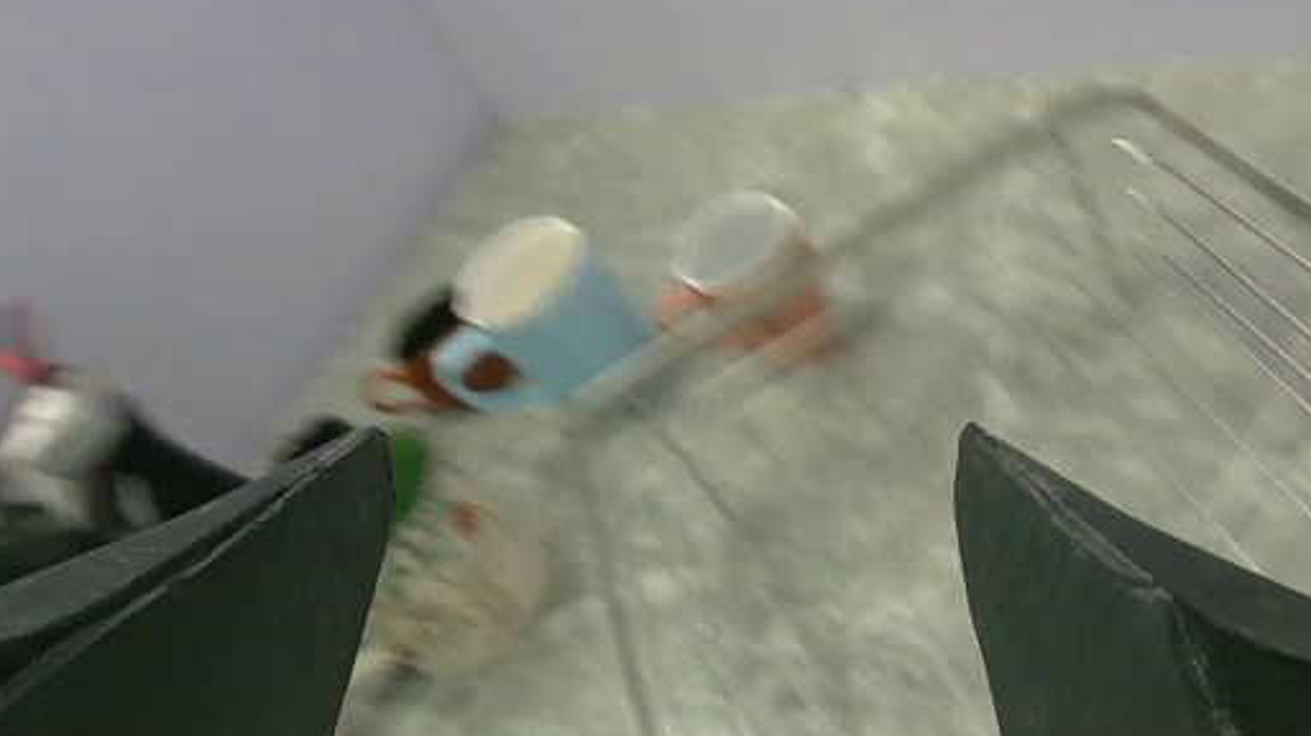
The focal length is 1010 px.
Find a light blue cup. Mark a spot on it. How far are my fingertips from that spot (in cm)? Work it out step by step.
Where the fingertips would meet: at (665, 456), depth ≈ 14.9 cm
Light blue cup: at (543, 305), depth ≈ 56.3 cm
Forward = object depth - fingertip depth = 56.3 - 14.9 = 41.4 cm
Right of the fingertips ≈ -8.3 cm
Down from the fingertips ≈ -3.3 cm
Straight-line distance = √(forward² + right² + down²) = √(41.4² + (-8.3)² + (-3.3)²) = 42.4 cm
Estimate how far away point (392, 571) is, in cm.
49.3
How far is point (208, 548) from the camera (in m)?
0.099
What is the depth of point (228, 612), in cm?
10.0
